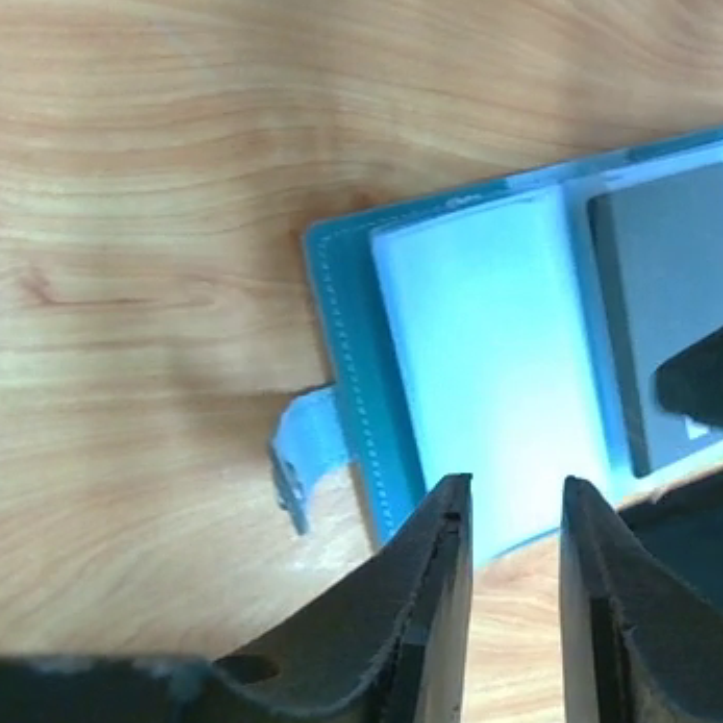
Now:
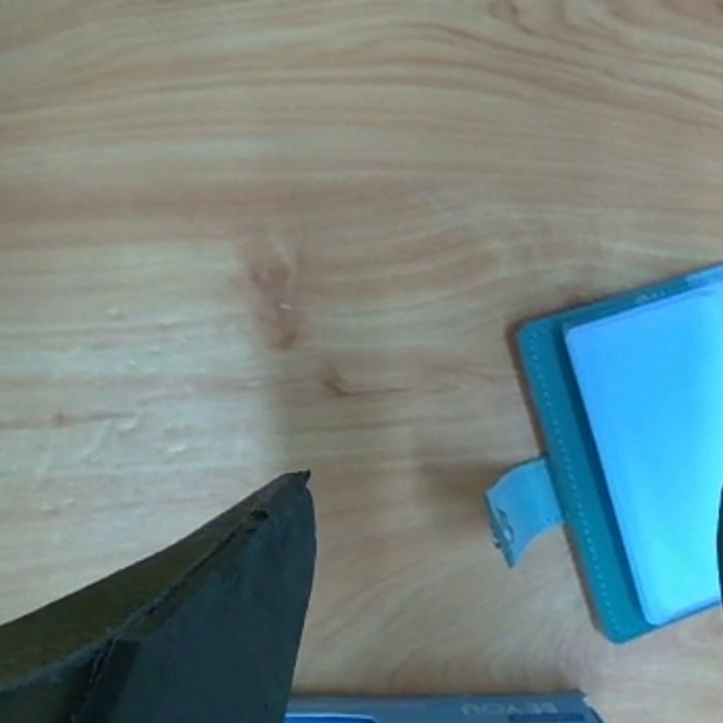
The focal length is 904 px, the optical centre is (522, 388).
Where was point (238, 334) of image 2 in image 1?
out of view
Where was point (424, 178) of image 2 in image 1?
[174, 18]
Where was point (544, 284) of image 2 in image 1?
[331, 178]
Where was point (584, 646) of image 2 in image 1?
hidden
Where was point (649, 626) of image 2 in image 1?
hidden
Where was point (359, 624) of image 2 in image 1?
[69, 596]
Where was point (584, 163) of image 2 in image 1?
[387, 30]
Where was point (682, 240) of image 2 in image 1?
[495, 142]
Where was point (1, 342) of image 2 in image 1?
out of view
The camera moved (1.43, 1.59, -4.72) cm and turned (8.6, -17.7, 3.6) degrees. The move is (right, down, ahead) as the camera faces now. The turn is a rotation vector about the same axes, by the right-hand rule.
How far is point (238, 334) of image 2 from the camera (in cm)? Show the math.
In image 1: out of view, so can't triangulate
Depth by eye ≈ 26.3 cm
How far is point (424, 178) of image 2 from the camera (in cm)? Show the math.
In image 1: (174, 18)
Lens distortion: small
Without the rotation = (174, 18) rotated by (-8.6, 17.7, -3.6) degrees = (462, 199)
Parallax in x = 462 - 424 = 38 px
Pixels from centre = 462 - 522 = -60 px
Depth = (focal length × move right - pixels from centre × move ahead) / parallax = (904 × 1.43 - (-60) × (-4.72)) / 38 = (1292.72 - 283.2) / 38 = 1009.52 / 38 = 26.6 cm
